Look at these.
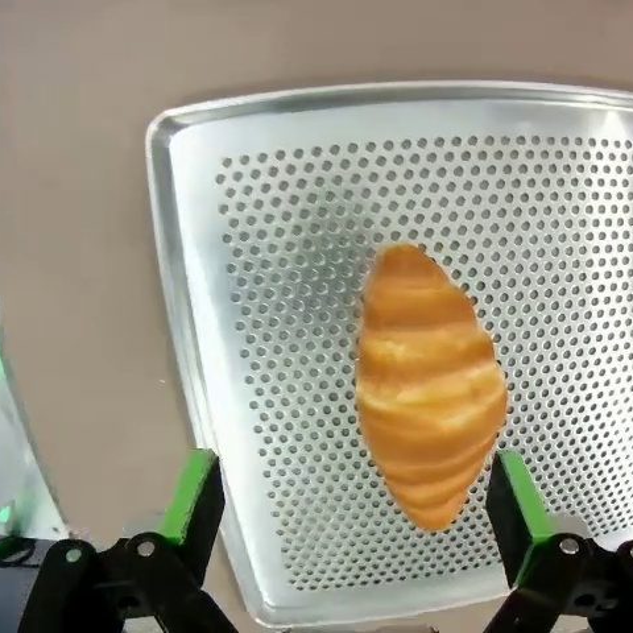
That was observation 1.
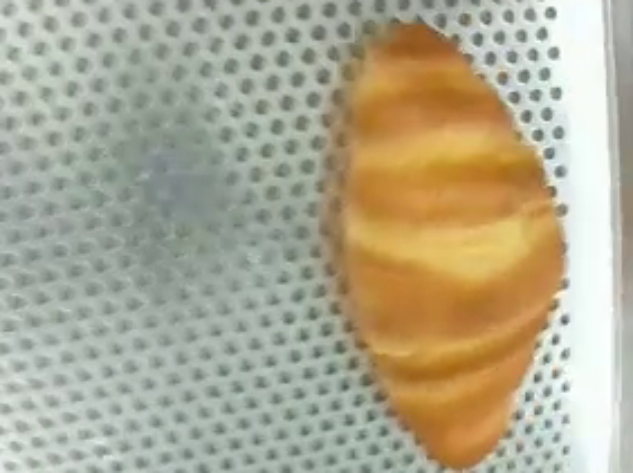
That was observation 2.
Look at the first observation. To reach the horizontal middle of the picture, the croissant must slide left.
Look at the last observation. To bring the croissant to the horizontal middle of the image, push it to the left.
